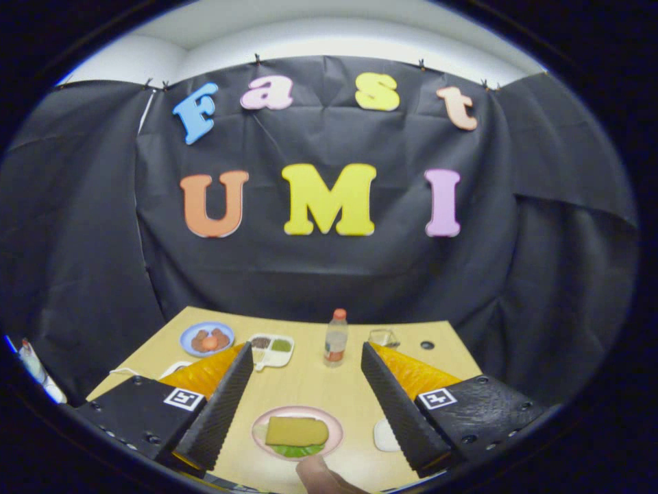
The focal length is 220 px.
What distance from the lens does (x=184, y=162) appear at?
2.415ft

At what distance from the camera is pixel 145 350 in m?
0.476

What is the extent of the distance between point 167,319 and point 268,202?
3.035 feet

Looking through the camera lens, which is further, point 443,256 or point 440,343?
point 443,256

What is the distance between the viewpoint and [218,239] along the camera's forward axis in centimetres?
83.5

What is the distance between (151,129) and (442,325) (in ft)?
5.559

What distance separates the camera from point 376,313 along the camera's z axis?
3.045 feet

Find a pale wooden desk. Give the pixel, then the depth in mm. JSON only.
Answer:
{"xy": [308, 384], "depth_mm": 495}

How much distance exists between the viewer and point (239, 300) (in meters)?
0.910

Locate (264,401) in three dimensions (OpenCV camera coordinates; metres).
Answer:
(-0.155, 0.454, 0.408)

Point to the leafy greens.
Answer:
(296, 450)

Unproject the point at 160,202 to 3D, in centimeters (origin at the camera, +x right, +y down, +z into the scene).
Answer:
(-75.0, -23.9, 75.9)

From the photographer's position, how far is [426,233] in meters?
0.830

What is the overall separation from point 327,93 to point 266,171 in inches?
17.98

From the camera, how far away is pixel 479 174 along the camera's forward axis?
748 millimetres

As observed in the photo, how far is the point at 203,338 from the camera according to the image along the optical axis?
23.67 inches

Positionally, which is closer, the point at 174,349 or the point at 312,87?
the point at 174,349

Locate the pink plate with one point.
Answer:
(336, 429)

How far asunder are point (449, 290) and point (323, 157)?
0.848 m

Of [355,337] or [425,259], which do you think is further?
[425,259]
